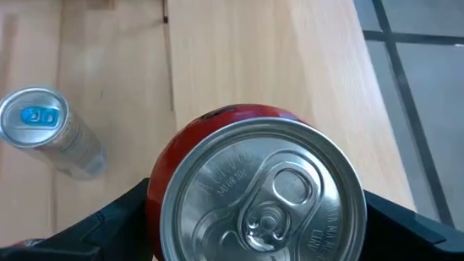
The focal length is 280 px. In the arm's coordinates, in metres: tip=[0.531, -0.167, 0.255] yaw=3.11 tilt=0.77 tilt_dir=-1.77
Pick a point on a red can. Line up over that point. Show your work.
Red can: at (259, 211)
Going straight down, the gripper lands at: (253, 192)
Offset right in the picture ≈ -0.007 m (as if seen from straight overhead; perspective puts the point's pixel right of the landing spot)
Offset up in the picture ≈ -0.013 m
Picture right, in the arm's axes = (cos(yaw), sin(yaw)) = (cos(3.11), sin(3.11)) = (-1.000, 0.032)
Picture up, in the arm's axes = (-sin(yaw), cos(yaw)) = (-0.032, -1.000)
Move = offset right × picture right + offset up × picture up = -0.007 × (-1.000, 0.032) + (-0.013) × (-0.032, -1.000) = (0.007, 0.013) m
Target = tip + move = (0.531, -0.167) + (0.007, 0.013) = (0.538, -0.154) m
Length of the move = √(0.007² + 0.013²) = 0.015 m
Lined up before the move (within 0.02 m)? 0.015 < 0.02, so yes
